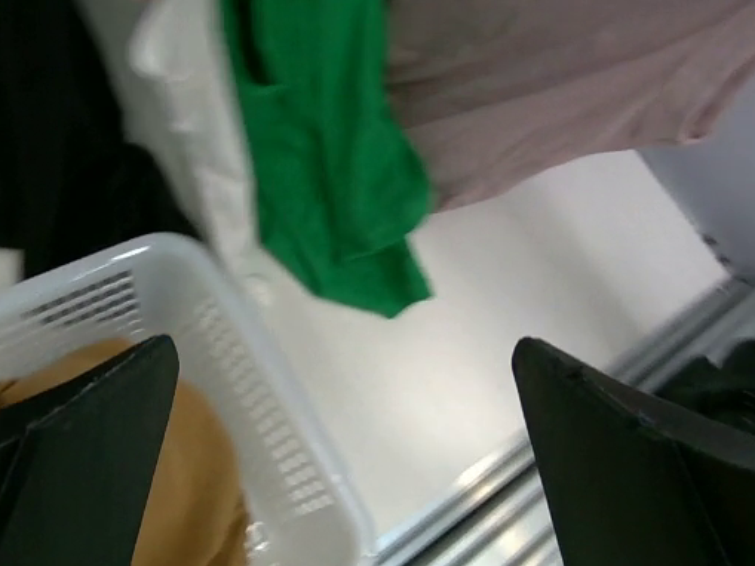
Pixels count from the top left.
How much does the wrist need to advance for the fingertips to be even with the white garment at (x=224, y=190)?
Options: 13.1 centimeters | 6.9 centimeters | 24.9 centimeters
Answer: 24.9 centimeters
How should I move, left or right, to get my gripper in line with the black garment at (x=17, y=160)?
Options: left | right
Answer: left
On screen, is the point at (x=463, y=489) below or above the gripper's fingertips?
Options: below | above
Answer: below
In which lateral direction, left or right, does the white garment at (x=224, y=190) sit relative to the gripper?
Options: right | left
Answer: left
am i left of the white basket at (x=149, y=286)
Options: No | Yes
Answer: No
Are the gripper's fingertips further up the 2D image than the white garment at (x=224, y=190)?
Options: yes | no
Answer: no
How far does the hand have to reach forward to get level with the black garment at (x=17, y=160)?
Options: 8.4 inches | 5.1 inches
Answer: 8.4 inches
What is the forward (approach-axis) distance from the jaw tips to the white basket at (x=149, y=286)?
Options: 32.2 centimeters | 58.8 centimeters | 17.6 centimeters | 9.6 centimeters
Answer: 17.6 centimeters
